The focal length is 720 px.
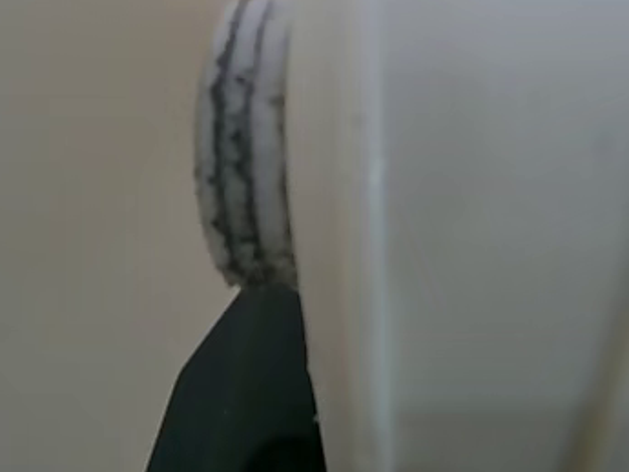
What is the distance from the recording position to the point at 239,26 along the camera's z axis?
0.061m

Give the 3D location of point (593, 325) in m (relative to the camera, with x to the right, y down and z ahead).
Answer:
(0.023, 0.007, 0.057)

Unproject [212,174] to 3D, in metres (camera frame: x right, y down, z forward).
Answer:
(-0.008, -0.005, 0.060)

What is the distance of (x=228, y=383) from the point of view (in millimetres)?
68

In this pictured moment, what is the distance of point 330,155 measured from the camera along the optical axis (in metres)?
0.056

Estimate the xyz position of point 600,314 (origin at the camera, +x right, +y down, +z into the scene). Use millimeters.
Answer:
(23, 6, 57)

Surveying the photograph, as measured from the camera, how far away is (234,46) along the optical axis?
0.197 ft

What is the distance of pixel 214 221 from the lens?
0.062m

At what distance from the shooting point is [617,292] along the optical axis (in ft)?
0.185

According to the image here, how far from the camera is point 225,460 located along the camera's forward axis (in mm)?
63

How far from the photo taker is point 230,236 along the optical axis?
6.2cm

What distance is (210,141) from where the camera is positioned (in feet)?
0.196
